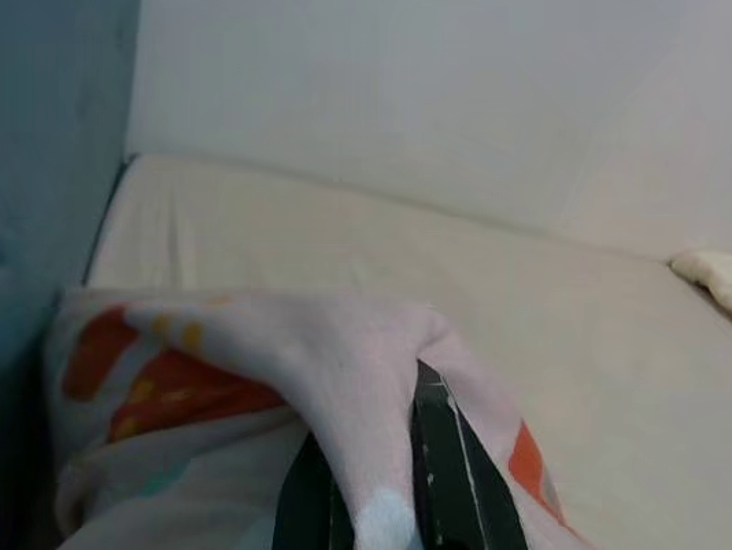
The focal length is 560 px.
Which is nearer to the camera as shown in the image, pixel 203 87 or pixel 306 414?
pixel 306 414

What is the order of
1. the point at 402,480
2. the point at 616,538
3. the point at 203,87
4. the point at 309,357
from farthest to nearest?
1. the point at 203,87
2. the point at 616,538
3. the point at 309,357
4. the point at 402,480

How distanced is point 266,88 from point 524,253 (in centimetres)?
50.0

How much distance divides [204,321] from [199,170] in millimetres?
797

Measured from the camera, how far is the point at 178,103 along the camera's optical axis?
2.854 feet

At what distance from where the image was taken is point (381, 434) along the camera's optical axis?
7.8cm

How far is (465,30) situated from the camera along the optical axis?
0.911 m

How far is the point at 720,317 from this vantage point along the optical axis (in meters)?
1.168

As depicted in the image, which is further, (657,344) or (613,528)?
(657,344)

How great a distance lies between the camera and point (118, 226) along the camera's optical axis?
2.278ft

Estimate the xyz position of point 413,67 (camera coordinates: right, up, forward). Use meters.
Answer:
(0.079, 0.344, 0.927)

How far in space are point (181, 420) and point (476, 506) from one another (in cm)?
8.6

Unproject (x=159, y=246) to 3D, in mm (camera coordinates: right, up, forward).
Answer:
(-258, 36, 685)

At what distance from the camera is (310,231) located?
80.7 centimetres

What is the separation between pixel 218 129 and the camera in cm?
91.0

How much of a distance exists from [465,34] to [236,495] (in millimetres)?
943

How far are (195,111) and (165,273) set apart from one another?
0.362m

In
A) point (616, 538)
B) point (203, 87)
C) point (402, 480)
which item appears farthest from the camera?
point (203, 87)

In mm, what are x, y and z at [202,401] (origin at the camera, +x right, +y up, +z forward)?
(-38, -29, 128)

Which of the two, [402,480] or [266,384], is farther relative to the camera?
[266,384]

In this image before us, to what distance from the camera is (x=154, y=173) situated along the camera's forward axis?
2.659 feet

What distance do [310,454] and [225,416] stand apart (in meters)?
0.045

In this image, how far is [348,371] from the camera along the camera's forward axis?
8.9 centimetres
